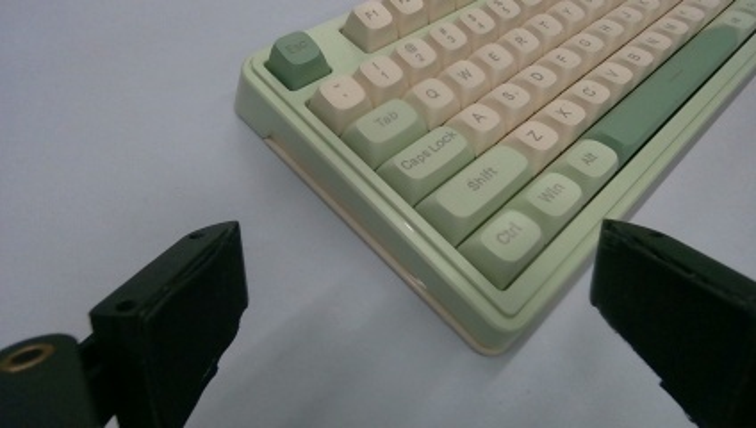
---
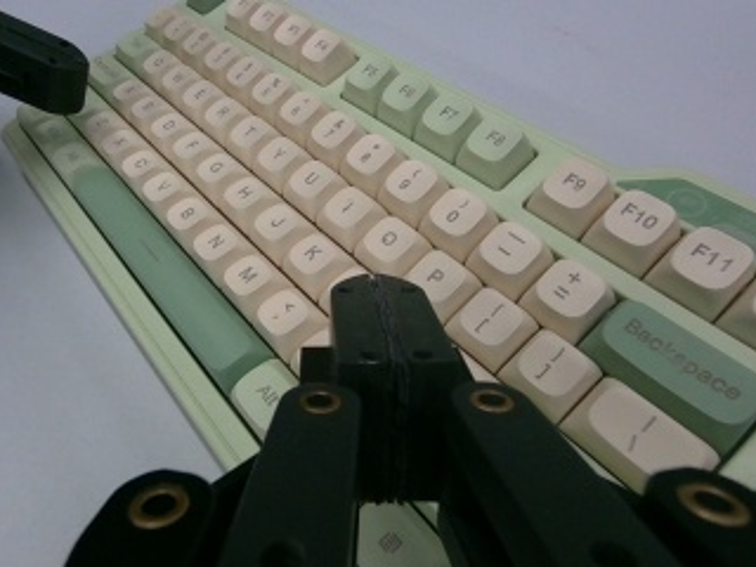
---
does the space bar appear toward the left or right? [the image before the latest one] right
